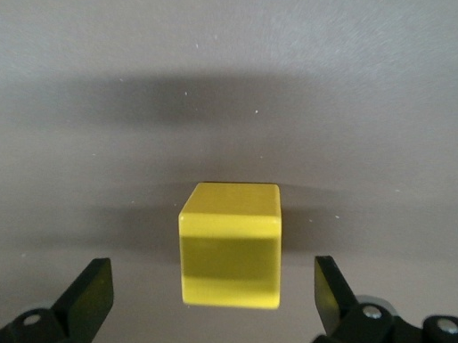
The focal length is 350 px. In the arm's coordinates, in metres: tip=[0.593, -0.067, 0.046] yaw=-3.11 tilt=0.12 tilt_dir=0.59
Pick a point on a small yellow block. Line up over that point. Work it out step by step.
Small yellow block: pixel (229, 220)
Spot straight below the gripper: (218, 250)
Error right in the image ≈ 0.007 m
Error up in the image ≈ 0.016 m
Image right, in the arm's axes = (cos(yaw), sin(yaw)) = (cos(-3.11), sin(-3.11)) = (-1.000, -0.032)
Image up, in the arm's axes = (-sin(yaw), cos(yaw)) = (0.032, -1.000)
Move = error right * image right + error up * image up = 0.007 * (-1.000, -0.032) + 0.016 * (0.032, -1.000) = (-0.006, -0.016) m
Target = tip + move = (0.593, -0.067) + (-0.006, -0.016) = (0.587, -0.083) m
Length of the move = sqrt((-0.006)^2 + (-0.016)^2) = 0.017 m
Lined up before moving (within 0.02 m)? 0.017 < 0.02, so yes
